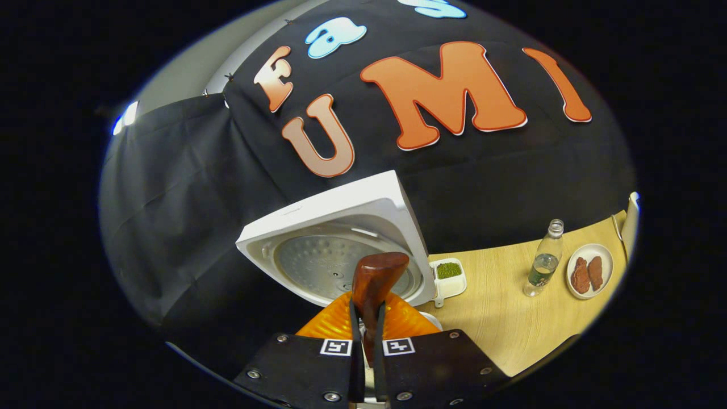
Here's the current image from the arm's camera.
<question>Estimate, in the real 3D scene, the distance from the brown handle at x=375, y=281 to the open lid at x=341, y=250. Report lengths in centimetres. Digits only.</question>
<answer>9.8</answer>
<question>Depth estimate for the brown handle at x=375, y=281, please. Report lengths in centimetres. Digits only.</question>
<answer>9.1</answer>
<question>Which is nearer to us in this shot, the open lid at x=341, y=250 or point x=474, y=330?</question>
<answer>open lid at x=341, y=250</answer>
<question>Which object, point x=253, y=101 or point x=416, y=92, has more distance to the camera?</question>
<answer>point x=253, y=101</answer>
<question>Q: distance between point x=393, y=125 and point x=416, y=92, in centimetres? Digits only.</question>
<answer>12.6</answer>
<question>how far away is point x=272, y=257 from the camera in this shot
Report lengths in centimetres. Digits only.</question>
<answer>20.2</answer>
